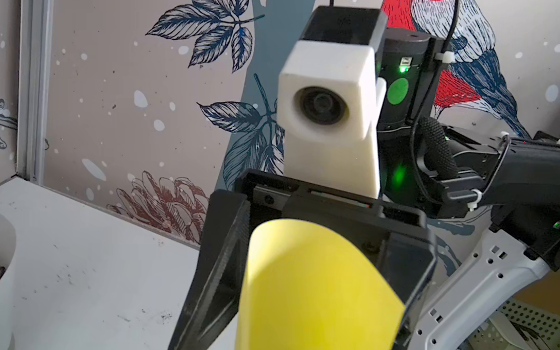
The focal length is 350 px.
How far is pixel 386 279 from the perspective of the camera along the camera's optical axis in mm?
148

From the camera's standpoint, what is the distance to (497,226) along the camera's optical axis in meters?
0.459

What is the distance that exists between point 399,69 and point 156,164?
64.3 centimetres

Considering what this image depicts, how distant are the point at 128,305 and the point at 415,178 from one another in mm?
494

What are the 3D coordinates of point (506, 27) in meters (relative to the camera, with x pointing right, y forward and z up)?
(0.380, 0.632, 0.234)

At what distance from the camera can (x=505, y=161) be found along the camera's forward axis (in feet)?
0.973

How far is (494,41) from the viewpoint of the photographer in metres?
0.642

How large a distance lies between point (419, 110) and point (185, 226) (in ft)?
2.189

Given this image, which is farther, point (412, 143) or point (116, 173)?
point (116, 173)

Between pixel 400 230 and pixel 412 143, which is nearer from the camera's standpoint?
pixel 400 230

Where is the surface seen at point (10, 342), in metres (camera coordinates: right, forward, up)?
(-0.332, 0.390, -0.192)

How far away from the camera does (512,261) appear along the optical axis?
433mm

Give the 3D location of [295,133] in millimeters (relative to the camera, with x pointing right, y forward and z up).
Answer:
(5, 145, 16)

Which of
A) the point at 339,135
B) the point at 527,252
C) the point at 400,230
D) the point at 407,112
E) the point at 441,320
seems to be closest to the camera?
the point at 339,135

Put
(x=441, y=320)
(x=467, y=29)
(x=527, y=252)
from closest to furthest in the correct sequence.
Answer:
(x=527, y=252) < (x=441, y=320) < (x=467, y=29)

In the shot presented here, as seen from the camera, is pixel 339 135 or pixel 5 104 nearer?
pixel 339 135

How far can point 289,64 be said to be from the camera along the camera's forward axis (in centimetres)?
13.2

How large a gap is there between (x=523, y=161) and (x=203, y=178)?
588mm

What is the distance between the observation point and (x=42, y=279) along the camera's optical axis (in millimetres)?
526

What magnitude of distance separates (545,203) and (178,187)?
0.640m

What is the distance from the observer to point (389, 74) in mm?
216

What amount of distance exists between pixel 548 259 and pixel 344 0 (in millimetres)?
469

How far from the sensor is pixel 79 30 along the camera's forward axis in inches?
26.01
